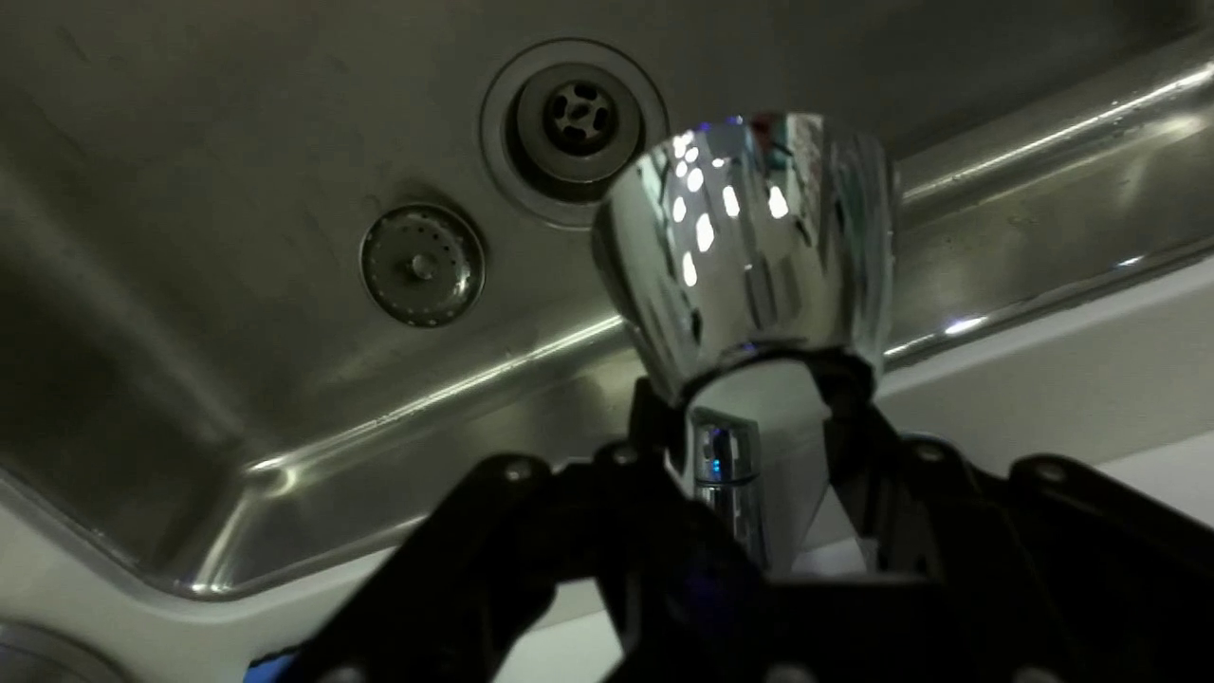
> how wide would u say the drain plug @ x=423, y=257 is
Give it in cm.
7.5 centimetres
